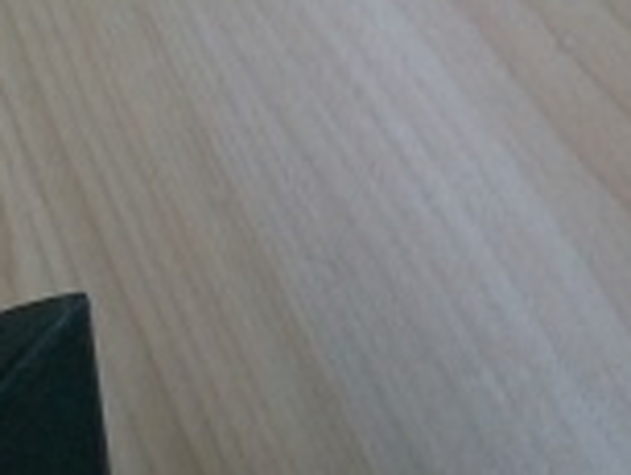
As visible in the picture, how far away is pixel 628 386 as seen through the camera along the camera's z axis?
0.500ft

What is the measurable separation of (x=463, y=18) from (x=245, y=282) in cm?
6.9

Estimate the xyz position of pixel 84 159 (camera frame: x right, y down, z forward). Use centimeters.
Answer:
(-3.6, -1.3, 15.0)

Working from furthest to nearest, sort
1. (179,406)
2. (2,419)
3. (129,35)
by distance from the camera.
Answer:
1. (129,35)
2. (179,406)
3. (2,419)

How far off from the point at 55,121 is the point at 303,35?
46 millimetres

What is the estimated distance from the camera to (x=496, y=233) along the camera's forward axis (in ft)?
0.520

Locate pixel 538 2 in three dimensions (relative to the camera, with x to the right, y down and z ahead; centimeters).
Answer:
(4.5, -4.8, 17.9)

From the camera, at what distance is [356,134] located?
16.0 centimetres

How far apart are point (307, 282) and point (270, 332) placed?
1.0 cm

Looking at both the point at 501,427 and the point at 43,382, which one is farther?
the point at 501,427

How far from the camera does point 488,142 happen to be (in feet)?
0.541

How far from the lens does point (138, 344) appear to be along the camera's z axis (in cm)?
14.1

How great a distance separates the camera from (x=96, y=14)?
0.160 metres

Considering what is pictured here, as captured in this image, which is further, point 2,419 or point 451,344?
point 451,344

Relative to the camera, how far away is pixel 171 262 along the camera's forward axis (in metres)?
0.147

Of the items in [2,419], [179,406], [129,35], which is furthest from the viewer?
[129,35]

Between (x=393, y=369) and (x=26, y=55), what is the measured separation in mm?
80

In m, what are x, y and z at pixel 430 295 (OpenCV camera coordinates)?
(0.020, 0.010, 0.152)

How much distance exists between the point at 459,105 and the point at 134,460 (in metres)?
0.085

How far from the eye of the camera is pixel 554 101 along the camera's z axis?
0.171 meters

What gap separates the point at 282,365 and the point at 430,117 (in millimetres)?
54

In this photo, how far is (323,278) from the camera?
0.150 m

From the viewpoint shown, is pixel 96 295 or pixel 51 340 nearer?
pixel 51 340
